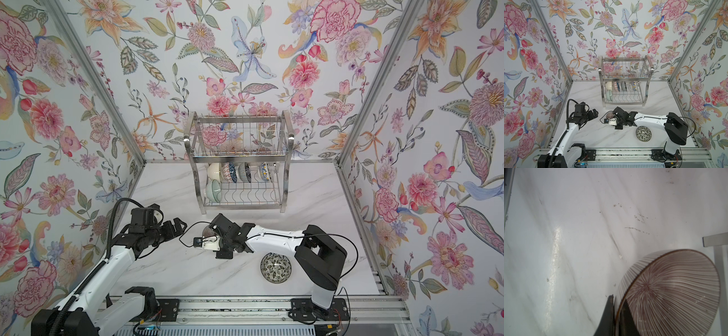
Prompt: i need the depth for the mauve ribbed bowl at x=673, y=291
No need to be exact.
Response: 12 cm

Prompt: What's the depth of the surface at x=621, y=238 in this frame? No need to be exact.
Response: 17 cm

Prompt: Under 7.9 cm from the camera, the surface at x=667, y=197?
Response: no

